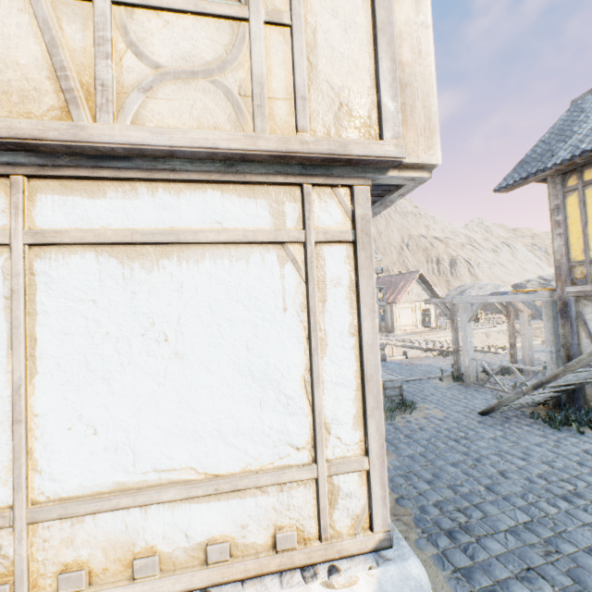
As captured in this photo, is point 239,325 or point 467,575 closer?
point 239,325

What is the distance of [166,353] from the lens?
212 centimetres

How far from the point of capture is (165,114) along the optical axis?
201cm

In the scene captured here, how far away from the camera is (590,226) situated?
6656 millimetres

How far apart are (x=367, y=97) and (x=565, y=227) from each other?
7628mm

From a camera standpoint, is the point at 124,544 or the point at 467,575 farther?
the point at 467,575

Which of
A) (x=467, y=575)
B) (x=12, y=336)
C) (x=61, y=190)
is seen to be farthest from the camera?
(x=467, y=575)

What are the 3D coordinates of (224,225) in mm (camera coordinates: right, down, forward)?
(-542, -535, 2238)

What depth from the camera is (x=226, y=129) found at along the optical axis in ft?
6.82

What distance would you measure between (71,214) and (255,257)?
1.29 metres

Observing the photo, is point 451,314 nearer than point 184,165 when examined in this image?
No

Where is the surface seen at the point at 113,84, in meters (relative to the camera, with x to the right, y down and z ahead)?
(-1.20, -1.39, 1.95)

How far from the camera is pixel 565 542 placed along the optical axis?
348 cm

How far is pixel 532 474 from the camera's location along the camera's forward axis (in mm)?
4848

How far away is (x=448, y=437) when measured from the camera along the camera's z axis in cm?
631

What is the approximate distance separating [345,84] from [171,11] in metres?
1.30

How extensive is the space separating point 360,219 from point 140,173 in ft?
5.49

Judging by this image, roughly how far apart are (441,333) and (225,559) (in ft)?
90.8

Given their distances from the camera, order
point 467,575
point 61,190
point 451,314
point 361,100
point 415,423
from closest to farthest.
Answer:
point 61,190 → point 361,100 → point 467,575 → point 415,423 → point 451,314

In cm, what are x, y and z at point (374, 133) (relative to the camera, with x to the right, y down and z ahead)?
(60, -125, 229)

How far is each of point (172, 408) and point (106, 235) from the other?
1.30 metres

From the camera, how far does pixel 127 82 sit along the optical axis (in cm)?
197

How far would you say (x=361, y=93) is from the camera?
2.28 metres
